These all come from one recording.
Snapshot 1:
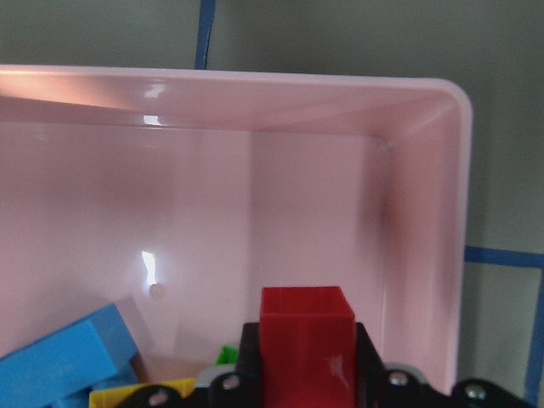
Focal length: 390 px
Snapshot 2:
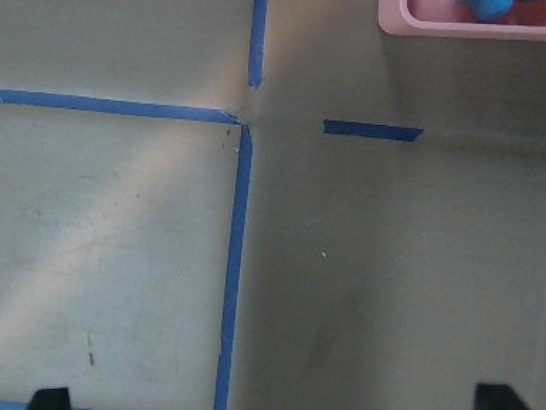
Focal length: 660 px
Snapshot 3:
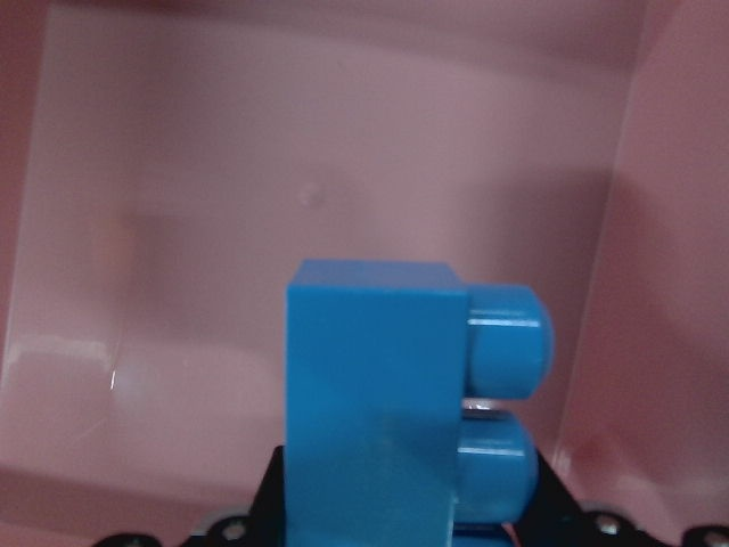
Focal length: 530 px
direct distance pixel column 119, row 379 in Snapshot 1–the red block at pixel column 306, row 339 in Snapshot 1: 172 mm.
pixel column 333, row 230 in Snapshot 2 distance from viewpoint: 506 mm.
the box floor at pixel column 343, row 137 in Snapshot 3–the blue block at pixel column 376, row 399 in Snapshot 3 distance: 109 mm.
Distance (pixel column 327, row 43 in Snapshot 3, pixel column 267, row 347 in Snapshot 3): 109 mm.
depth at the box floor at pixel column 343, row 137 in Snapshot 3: 185 mm.
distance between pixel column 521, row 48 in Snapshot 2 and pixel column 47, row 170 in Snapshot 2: 367 mm.
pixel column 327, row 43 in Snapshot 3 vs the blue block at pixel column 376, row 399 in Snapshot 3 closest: The blue block at pixel column 376, row 399 in Snapshot 3.
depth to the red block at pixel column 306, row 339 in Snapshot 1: 129 mm.
